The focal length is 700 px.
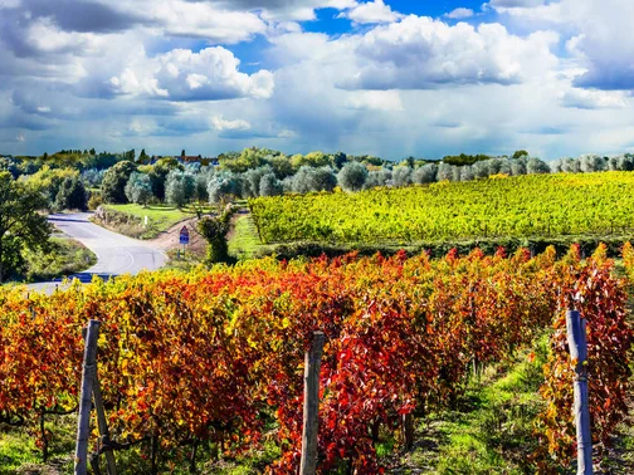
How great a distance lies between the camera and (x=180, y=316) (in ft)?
30.5

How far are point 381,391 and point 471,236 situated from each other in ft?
135

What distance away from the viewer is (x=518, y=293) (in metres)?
14.5

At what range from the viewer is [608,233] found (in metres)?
47.9

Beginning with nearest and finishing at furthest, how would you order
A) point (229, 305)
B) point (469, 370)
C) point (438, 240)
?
point (229, 305) < point (469, 370) < point (438, 240)

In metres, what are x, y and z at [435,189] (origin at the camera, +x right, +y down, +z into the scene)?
(12.45, -5.07, 73.38)

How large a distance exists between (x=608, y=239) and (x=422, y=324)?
36.7 meters

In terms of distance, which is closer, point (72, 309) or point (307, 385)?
point (307, 385)

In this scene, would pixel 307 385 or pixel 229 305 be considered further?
pixel 229 305

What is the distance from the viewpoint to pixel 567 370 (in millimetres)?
7867

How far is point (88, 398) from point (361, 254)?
35.4 metres

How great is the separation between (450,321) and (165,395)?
5.26m

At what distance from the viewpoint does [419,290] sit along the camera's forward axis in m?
12.8

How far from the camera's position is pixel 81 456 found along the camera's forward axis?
729cm

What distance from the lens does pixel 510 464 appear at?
9045 mm

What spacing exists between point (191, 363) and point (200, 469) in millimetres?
1911

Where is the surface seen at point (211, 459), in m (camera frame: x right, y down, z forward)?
(-1.55, 3.27, 10.31)

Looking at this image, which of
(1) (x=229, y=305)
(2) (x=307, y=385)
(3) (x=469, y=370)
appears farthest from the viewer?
(3) (x=469, y=370)

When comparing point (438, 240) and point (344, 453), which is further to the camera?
point (438, 240)

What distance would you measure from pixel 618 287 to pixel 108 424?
26.7 feet

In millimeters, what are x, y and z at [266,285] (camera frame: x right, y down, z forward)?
(-1062, 1009, 14573)

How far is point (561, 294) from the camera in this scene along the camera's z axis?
33.2ft

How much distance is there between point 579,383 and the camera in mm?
6439
